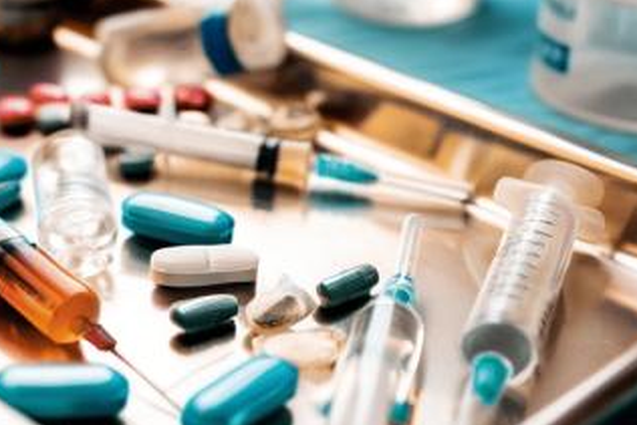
How far does the camera sit from the teal capsule at pixel x=61, y=389? Use centimeters. Digits only.
Answer: 35.5
How long do you think the oval white pill at pixel x=202, y=264 is? Use centimeters. Digits only.
Answer: 1.9
Distance of the syringe barrel at pixel x=523, y=280 from the lens? Use centimeters. Digits only.
Answer: 38.5
Find the true width of the syringe barrel at pixel x=523, y=280. Use centimeters. Digits only.
Answer: 1.2
Distance of the syringe at pixel x=267, y=160 from the lens? Use centimeters. Digits only.
Answer: 44.0
What's the distance from my viewpoint to the oval white pill at pixel x=202, y=264? Use centimeters. Digits only.
Answer: 39.9
